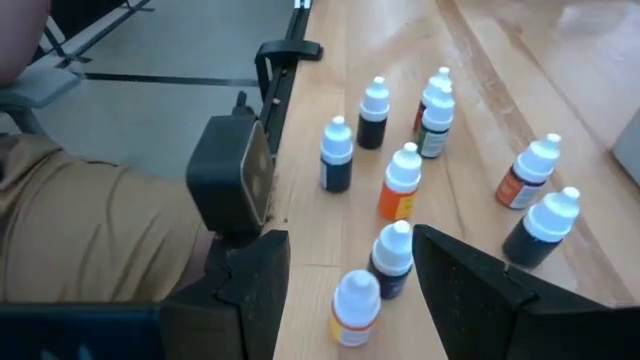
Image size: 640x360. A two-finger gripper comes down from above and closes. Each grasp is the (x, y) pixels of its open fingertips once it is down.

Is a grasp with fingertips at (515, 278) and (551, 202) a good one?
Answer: Yes

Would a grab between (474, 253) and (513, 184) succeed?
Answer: No

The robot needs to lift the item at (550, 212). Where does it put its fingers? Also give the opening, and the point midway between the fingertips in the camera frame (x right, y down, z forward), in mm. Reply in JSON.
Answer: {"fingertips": [[481, 210], [597, 261]], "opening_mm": 53, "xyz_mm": [105, 26, 158]}

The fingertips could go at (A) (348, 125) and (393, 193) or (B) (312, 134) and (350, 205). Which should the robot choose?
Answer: B

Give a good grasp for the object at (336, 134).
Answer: [[311, 167], [361, 165]]

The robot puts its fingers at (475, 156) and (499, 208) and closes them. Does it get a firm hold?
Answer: No

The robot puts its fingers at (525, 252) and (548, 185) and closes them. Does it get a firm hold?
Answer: No

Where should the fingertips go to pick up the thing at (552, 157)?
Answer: [[488, 164], [561, 200]]

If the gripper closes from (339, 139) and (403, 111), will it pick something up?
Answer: Yes

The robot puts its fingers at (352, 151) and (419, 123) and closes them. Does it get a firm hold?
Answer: No

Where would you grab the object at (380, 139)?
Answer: [[342, 120], [403, 127]]

